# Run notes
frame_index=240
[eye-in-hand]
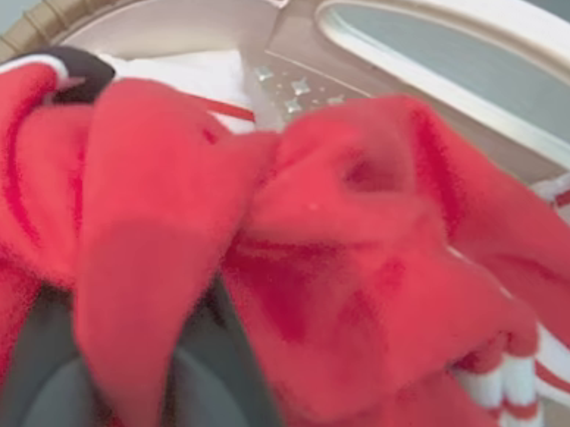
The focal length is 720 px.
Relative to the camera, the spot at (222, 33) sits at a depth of 18.7 cm.
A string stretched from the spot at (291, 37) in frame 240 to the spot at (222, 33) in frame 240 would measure 1.8 cm.
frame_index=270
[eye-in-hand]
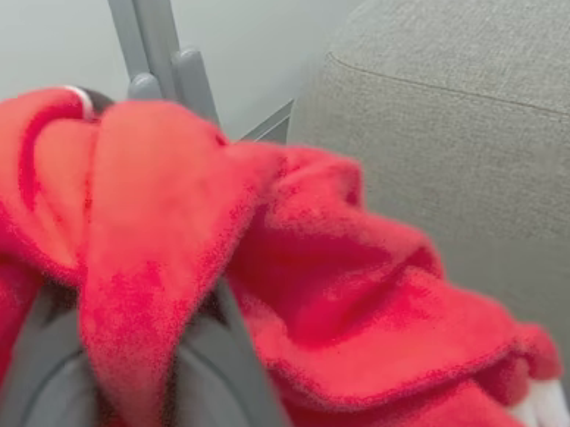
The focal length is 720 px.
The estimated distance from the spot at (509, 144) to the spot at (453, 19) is 10.1 cm.
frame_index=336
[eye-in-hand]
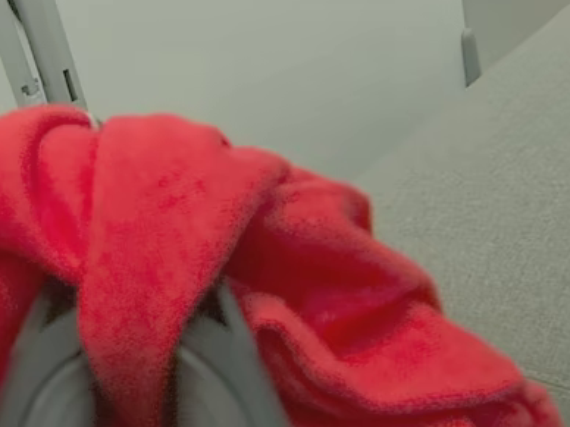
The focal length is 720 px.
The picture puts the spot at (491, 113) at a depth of 70.2 cm.
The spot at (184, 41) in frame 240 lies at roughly 18.7 cm from the camera.
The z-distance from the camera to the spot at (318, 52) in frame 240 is 18.6 cm.
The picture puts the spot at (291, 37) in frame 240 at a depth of 18.5 cm.
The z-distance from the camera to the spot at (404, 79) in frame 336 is 121.0 cm.
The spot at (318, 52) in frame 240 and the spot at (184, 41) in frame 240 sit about 3.4 cm from each other.
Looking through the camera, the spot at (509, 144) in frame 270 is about 44.1 cm away.
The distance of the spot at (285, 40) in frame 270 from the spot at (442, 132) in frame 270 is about 45.1 cm.
